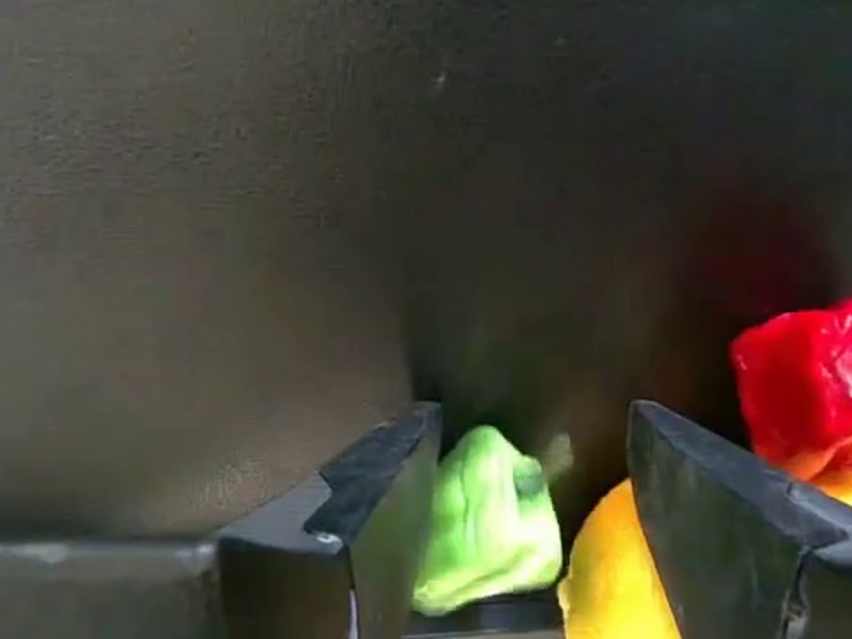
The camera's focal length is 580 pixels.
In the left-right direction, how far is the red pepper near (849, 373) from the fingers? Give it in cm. right 5.2 cm
